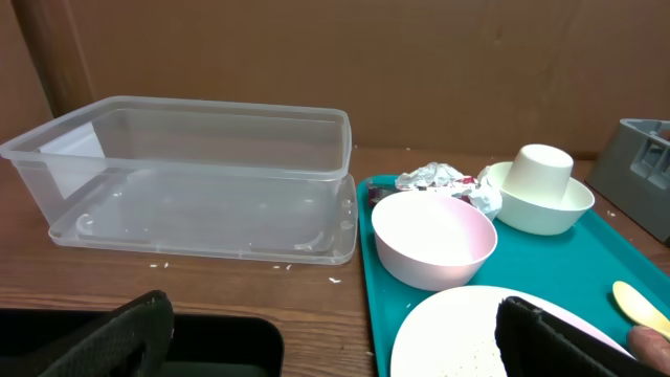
If a crop mistakenly cut the white bowl near (436, 236) out of the photo, which half was kept, left or right?

left

Suppose the white bowl near (436, 236) gets bumped rightward in the photo. Does that move it toward the centre?

no

